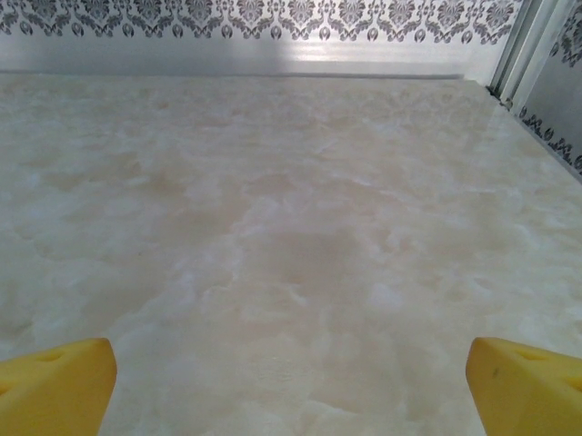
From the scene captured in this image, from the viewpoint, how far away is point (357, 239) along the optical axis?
0.237 metres

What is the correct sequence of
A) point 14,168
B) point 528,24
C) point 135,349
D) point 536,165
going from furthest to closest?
1. point 528,24
2. point 536,165
3. point 14,168
4. point 135,349

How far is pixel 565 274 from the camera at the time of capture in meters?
0.219

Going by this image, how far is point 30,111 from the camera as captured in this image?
35.8 centimetres

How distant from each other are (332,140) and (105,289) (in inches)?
8.81

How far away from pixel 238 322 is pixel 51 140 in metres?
0.261

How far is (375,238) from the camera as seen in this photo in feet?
0.783

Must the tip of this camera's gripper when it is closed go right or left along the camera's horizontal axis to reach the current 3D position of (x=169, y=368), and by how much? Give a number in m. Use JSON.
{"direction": "left", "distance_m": 0.059}

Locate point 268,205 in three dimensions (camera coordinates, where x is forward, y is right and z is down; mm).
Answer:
(260, -16, -12)

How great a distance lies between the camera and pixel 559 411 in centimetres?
6.4

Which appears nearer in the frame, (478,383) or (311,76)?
(478,383)

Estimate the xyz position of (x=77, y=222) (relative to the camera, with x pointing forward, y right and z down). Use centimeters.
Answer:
(24.1, -14.5, 0.1)

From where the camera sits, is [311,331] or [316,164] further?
[316,164]

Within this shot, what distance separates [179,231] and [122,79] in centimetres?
28.4

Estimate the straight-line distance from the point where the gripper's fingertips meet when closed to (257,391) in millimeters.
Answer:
84

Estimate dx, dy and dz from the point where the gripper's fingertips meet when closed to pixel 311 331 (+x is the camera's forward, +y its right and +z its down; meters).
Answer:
(0.093, 0.010, 0.022)

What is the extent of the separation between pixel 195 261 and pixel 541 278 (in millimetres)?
213

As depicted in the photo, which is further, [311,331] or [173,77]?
[173,77]

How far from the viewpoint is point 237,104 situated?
1.246 ft

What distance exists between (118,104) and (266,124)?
162 millimetres

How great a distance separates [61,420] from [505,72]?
0.563 m

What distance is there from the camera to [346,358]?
6.94 inches

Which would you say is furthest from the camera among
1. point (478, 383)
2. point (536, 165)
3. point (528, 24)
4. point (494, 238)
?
point (528, 24)

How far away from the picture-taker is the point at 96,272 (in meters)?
0.211

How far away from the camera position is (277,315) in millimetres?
193

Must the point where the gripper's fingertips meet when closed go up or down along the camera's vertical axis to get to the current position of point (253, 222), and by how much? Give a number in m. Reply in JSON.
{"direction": "up", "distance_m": 0.035}

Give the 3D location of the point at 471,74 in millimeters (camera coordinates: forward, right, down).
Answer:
(477, 243, -198)
